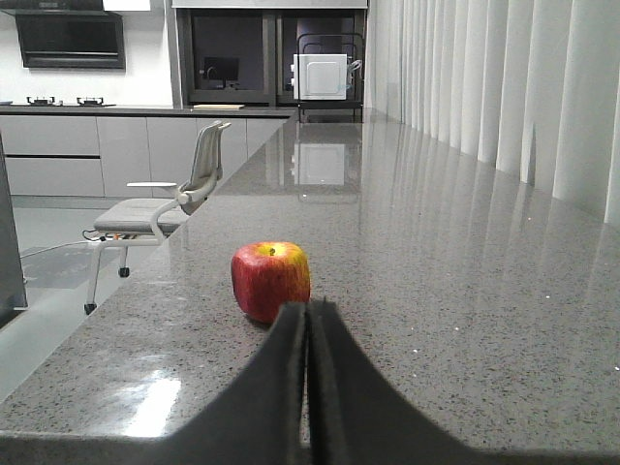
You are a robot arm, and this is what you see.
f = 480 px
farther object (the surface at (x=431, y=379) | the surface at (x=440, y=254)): the surface at (x=440, y=254)
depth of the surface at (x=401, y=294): 49.9 cm
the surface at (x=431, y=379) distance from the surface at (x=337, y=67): 257.9 cm
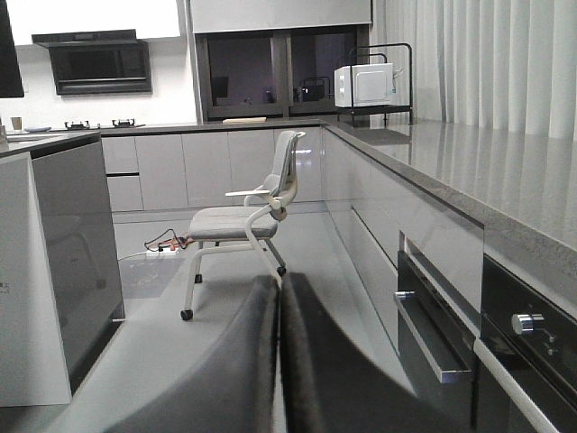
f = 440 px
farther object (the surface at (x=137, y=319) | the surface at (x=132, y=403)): the surface at (x=137, y=319)
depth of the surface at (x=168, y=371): 175.1 cm
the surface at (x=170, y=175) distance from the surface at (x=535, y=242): 344.9 cm
